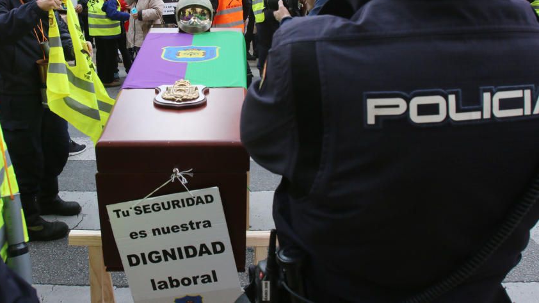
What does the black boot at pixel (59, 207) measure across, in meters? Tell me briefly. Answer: About 0.10 m across.
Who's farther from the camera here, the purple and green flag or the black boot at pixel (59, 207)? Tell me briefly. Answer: My answer is the black boot.
